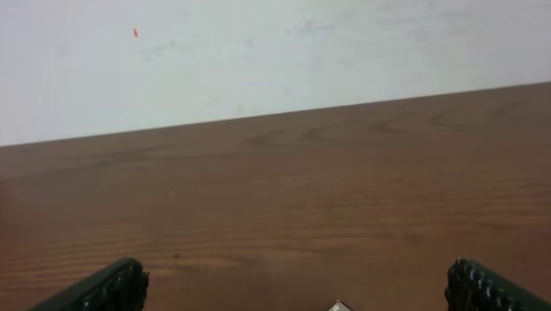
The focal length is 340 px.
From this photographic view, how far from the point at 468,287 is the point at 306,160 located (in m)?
0.38

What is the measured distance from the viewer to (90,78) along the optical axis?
1.906 feet

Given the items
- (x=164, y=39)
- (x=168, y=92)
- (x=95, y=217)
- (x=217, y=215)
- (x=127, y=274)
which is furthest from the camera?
(x=168, y=92)

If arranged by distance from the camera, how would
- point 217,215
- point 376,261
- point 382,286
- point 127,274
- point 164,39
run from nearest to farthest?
point 127,274 → point 382,286 → point 376,261 → point 217,215 → point 164,39

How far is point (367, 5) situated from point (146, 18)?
351mm

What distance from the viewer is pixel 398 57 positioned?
0.57 meters

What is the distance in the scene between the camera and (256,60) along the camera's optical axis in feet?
1.87

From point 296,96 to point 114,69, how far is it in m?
0.31

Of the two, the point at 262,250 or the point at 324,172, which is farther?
the point at 324,172

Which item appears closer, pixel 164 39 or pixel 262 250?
pixel 262 250

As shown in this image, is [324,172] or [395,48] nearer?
[324,172]

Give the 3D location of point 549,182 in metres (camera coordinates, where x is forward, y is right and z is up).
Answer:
(0.356, 0.313, -0.031)

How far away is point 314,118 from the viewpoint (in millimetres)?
580

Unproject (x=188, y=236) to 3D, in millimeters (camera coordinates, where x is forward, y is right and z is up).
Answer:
(363, -92, -86)

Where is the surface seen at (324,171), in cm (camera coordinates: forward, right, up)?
(43.5, 6.5, -2.1)

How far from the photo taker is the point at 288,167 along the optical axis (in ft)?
1.50

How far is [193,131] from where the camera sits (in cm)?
59.8

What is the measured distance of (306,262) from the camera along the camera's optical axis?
30.9 cm

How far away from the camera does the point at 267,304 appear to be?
0.906 feet

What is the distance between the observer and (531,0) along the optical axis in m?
0.54

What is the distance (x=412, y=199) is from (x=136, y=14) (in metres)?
0.49

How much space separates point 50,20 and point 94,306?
0.60 meters

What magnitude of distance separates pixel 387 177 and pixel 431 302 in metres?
0.18
